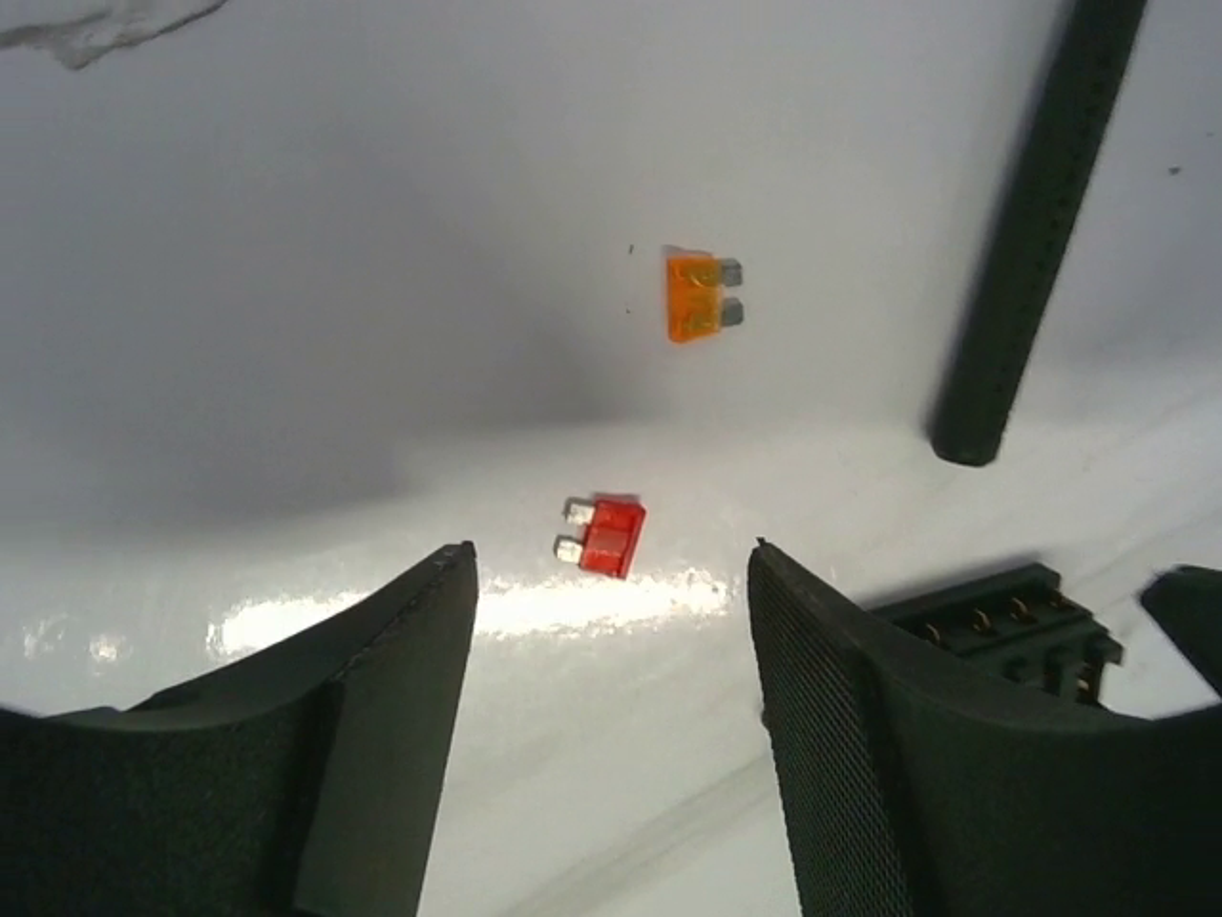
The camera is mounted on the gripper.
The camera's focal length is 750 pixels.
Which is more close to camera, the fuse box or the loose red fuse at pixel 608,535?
The loose red fuse.
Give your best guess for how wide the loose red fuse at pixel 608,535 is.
18 millimeters.
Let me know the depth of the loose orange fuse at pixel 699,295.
173 millimeters.
